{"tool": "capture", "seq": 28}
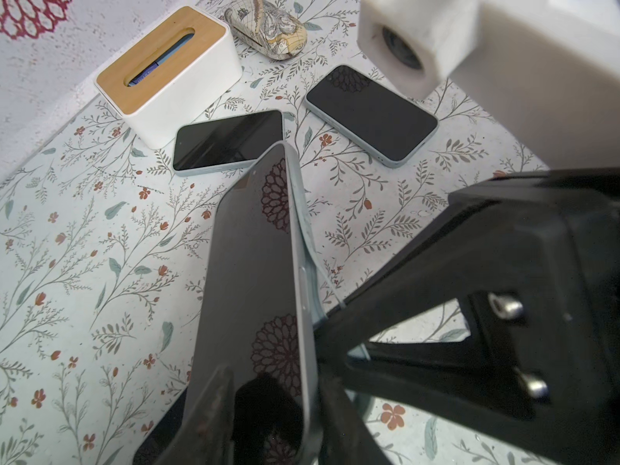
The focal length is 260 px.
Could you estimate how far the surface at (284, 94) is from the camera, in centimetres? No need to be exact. 36 cm
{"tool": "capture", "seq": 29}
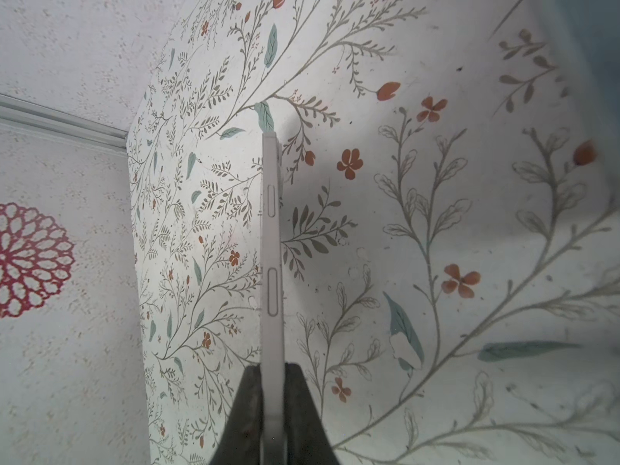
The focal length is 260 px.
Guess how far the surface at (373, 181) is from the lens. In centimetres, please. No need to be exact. 15 cm
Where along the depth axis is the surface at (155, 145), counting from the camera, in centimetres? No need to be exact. 37 cm
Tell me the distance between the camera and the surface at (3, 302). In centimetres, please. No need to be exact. 31 cm
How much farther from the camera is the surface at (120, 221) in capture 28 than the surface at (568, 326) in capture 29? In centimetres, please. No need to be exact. 20 cm
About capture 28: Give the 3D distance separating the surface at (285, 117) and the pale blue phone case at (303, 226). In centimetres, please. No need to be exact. 27 cm
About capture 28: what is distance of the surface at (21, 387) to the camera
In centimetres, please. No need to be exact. 24 cm
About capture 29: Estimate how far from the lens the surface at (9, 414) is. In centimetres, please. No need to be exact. 29 cm
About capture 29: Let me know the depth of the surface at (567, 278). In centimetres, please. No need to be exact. 10 cm
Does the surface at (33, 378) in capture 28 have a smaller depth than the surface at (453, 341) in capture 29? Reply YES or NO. NO
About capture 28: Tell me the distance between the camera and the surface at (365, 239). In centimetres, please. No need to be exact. 27 cm
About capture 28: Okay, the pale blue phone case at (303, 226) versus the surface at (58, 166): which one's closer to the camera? the pale blue phone case at (303, 226)
